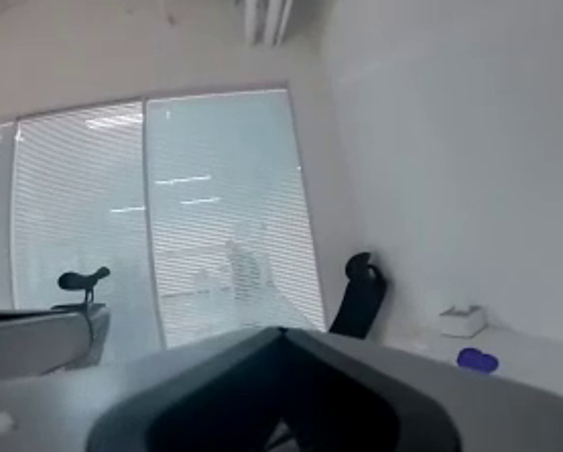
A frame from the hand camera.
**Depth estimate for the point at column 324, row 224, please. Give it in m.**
approx. 1.975 m

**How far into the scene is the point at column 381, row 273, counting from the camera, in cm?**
approx. 166.2 cm

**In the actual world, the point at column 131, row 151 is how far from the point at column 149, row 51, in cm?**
approx. 76.9 cm

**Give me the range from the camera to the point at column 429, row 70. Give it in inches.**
approx. 37.5 in

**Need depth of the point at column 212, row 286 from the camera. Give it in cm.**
approx. 189.4 cm

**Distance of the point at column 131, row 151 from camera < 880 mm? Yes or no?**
no

